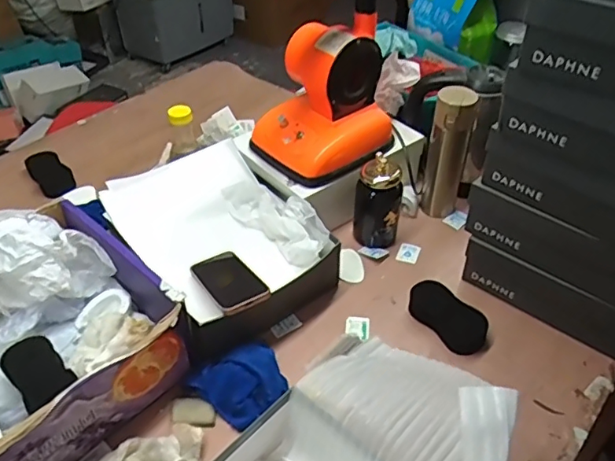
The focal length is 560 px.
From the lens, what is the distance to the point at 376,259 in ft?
3.13

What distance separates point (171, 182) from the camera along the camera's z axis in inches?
37.27

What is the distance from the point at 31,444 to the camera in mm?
614

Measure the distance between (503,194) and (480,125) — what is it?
27.6 cm

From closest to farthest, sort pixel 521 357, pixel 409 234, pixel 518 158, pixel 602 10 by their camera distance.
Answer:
pixel 602 10
pixel 518 158
pixel 521 357
pixel 409 234

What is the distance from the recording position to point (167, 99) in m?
1.32

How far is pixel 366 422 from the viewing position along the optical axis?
627 mm

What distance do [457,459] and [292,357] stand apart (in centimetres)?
29.1

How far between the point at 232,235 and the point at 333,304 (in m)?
0.20

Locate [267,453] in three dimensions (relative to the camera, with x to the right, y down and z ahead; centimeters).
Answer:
(-4.9, 27.7, 69.6)

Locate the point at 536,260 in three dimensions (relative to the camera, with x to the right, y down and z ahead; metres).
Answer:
(0.330, 0.042, 0.807)

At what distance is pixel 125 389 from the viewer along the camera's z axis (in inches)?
27.28

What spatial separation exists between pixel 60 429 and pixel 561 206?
0.67 metres

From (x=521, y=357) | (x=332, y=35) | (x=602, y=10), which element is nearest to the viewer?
(x=602, y=10)

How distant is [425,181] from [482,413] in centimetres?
52.1

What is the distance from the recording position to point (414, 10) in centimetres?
129.6

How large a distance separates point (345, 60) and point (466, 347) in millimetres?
471

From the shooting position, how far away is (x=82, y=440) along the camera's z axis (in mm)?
680

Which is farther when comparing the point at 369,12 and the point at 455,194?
the point at 455,194

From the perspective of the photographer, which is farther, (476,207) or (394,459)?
(476,207)

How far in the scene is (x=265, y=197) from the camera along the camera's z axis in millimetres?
917

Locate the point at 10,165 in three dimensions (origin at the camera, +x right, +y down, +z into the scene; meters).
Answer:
(-0.614, -0.134, 1.160)

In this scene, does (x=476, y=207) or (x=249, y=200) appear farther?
(x=249, y=200)
